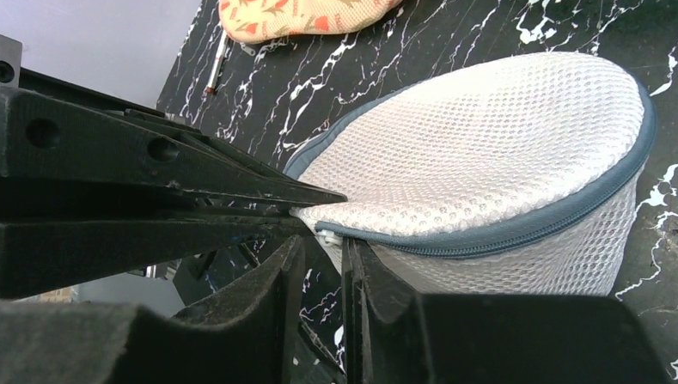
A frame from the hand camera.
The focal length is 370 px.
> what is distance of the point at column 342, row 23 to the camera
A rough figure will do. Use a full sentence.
Along the camera's viewing axis, the point at column 342, row 23 is 384 millimeters out.
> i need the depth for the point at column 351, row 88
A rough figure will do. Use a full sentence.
Looking through the camera, the point at column 351, row 88 is about 386 millimeters away.
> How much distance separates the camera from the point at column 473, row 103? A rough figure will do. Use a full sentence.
Seen from the camera, the point at column 473, row 103 lies at a depth of 190 millimeters.
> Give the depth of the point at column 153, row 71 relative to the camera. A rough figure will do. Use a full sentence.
The distance between the lens and the point at column 153, row 71 is 698 millimeters.
